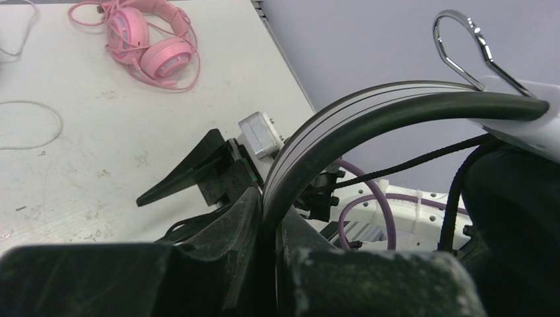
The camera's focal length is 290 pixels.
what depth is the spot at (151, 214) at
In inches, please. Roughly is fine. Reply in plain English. Estimated at 21 inches.
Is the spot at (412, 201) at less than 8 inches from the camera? nope
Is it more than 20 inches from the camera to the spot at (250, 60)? yep
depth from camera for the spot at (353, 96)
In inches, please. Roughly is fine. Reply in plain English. Estimated at 4 inches.
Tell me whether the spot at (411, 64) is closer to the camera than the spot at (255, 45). yep
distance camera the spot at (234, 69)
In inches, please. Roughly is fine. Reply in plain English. Approximately 30 inches.
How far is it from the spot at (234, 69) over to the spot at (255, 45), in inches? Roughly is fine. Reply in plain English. Close to 5 inches.
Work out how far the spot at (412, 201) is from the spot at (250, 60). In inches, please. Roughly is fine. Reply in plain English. They're about 23 inches apart.
